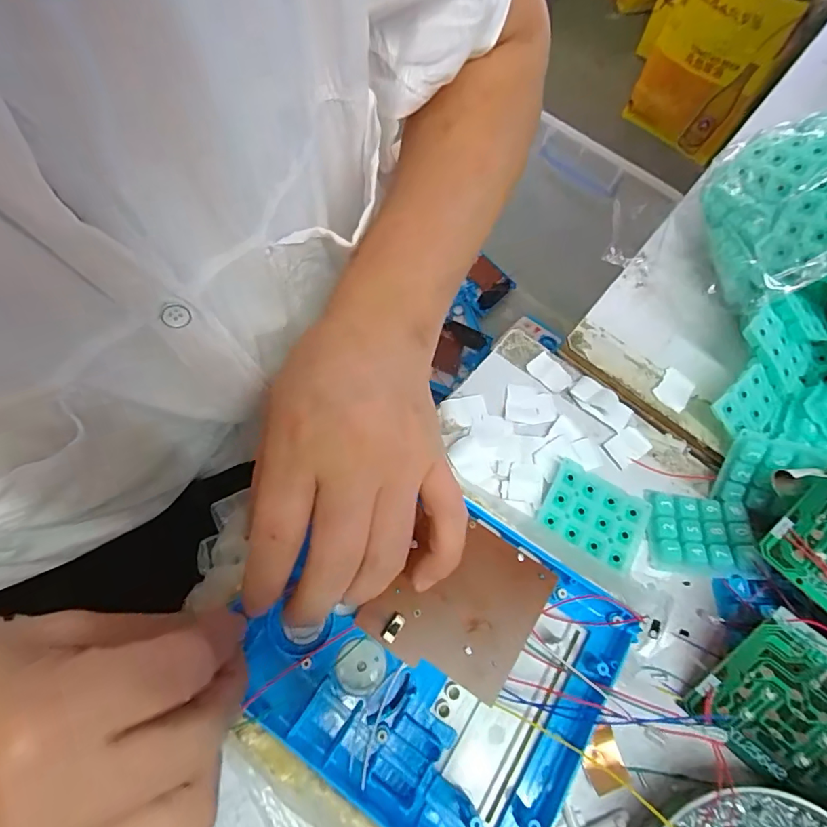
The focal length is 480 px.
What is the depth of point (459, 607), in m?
0.228
